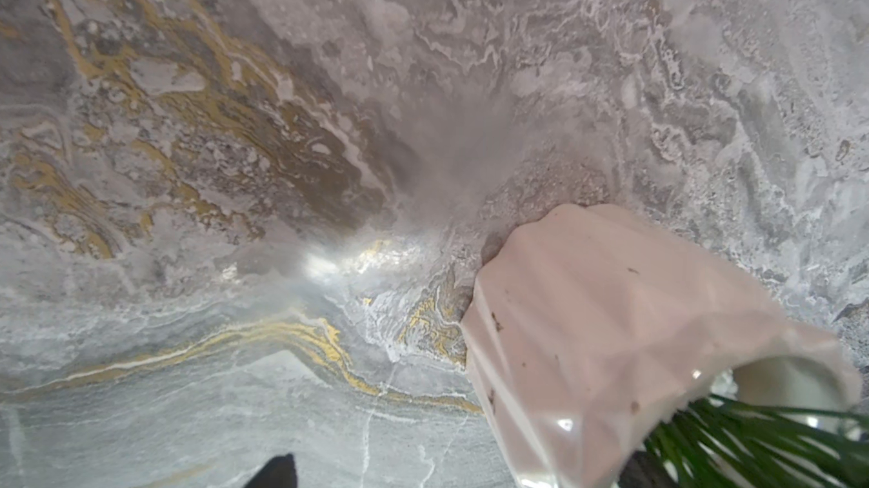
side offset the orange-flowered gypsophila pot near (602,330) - 0.034 meters to the right
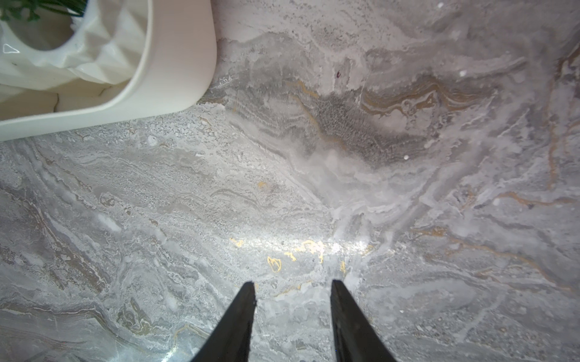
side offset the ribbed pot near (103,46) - 0.103 meters to the left
